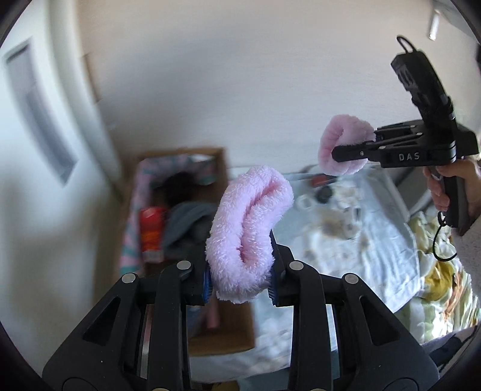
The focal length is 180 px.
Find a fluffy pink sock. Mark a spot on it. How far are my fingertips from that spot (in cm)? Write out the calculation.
Where the fingertips would meet: at (238, 241), depth: about 13.1 cm
Fluffy pink sock: at (256, 201), depth: about 10.7 cm
Ahead = object depth - fingertip depth = 10.7 - 13.1 = -2.4 cm
Right of the fingertips: about 1.1 cm
Down from the fingertips: about -3.0 cm
Total distance = sqrt(ahead^2 + right^2 + down^2) = sqrt((-2.4)^2 + 1.1^2 + (-3.0)^2) = 4.0 cm
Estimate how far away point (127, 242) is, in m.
0.233
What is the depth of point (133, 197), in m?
0.274
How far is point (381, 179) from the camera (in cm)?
42.1
